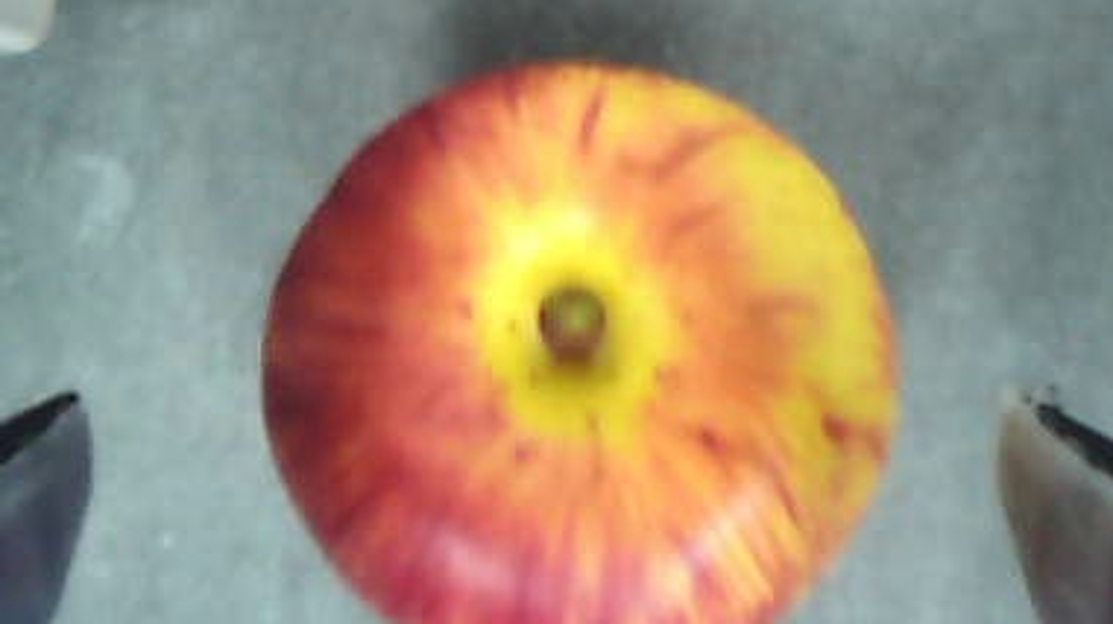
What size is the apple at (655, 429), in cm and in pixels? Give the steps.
Physical size ~ 7.0 cm
Opposite edges: (333, 187), (830, 560)
Size in pixels = sqrt((830 - 333)**2 + (560 - 187)**2) = 621 px
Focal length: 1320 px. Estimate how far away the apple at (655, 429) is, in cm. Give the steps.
Distance = focal length * physical size / size in pixels = 1320 * 7.0 / 621 = 14.9 cm
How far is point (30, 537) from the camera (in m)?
0.112
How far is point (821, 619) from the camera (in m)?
0.195
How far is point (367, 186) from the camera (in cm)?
15.3
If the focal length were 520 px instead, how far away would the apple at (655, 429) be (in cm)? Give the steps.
Distance = focal length * physical size / size in pixels = 520 * 7.0 / 621 = 5.9 cm
